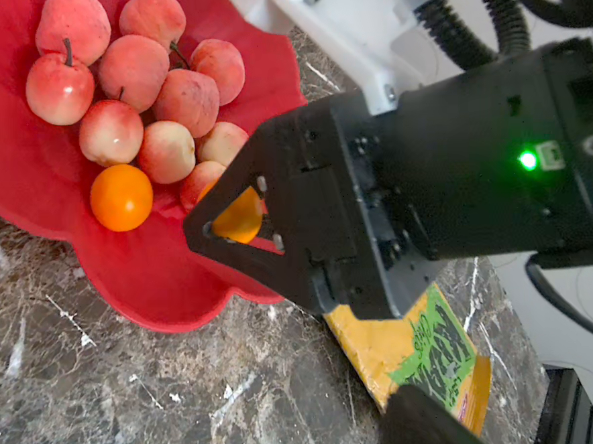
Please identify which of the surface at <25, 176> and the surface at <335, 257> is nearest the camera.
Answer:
The surface at <335, 257>
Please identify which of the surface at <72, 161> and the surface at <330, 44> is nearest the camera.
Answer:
The surface at <330, 44>
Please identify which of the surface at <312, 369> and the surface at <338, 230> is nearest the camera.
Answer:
The surface at <338, 230>
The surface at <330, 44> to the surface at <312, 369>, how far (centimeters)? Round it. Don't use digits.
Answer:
Twenty-three centimetres
